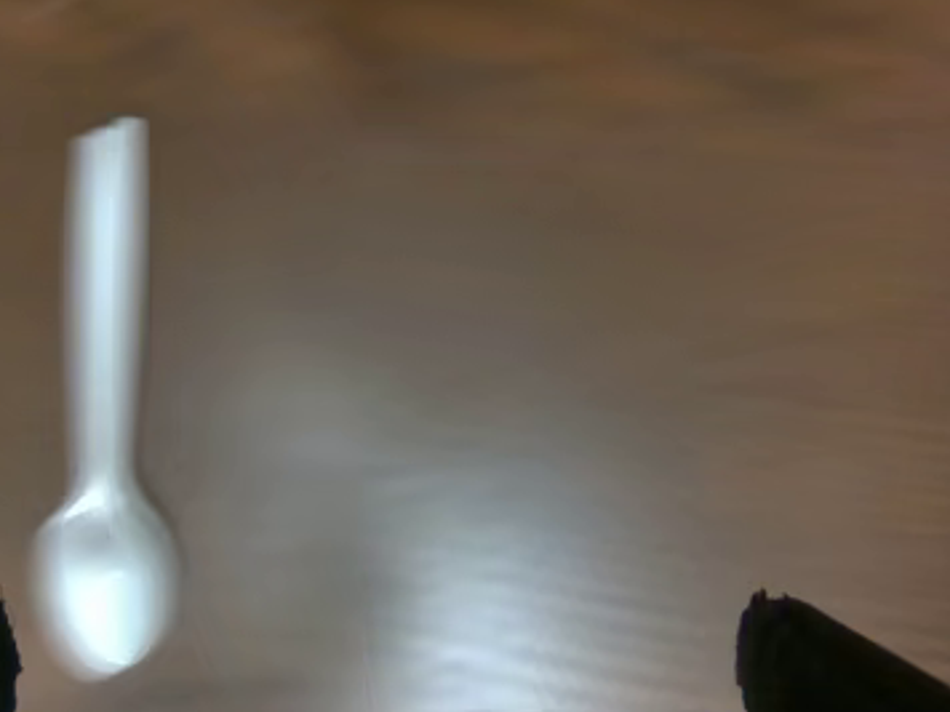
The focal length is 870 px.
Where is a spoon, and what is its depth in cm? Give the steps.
Location: (105, 566)
Opposite edges: (104, 129), (104, 676)
Size in the image = 676 - 129 = 547 px
Actual size ≈ 16.6 cm
Distance from the camera = focal length · actual size / size in the image = 870 · 16.6 / 547 = 26.4 cm
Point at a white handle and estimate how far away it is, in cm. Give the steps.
Location: (105, 190)
Opposite edges: (98, 481), (108, 127)
Size in the image = √((108 - 98)² + (481 - 127)²) = 354 px
Actual size ≈ 10.2 cm
Distance from the camera = focal length · actual size / size in the image = 870 · 10.2 / 354 = 25.1 cm
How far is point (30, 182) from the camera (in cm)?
23.9
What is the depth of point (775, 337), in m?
0.23
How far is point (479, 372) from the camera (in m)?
0.24
